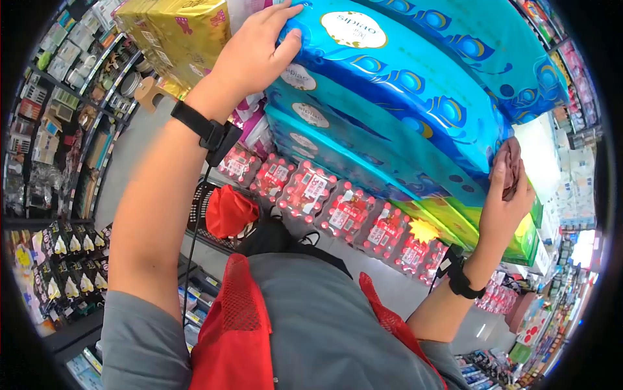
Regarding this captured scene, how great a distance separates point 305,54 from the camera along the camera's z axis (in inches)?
8.75

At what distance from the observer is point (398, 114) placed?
24.5 cm

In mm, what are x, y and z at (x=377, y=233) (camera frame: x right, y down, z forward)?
(302, 198, 790)

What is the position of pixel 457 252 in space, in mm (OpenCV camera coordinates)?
(264, 115, 260)

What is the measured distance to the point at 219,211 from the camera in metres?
0.997

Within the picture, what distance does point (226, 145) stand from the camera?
0.890ft

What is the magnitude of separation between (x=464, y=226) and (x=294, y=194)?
26.19 inches

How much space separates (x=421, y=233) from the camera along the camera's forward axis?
79.3 cm

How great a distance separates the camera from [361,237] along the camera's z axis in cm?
89.1

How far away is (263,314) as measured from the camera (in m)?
0.218

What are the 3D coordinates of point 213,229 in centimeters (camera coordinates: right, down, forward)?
(-56.5, 26.1, 110.7)

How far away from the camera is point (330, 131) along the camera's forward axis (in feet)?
1.545

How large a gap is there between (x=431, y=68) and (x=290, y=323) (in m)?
0.405

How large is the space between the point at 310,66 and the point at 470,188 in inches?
13.77

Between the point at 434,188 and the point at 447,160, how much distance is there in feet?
0.534

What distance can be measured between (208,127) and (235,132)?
0.073m

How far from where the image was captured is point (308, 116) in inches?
17.67
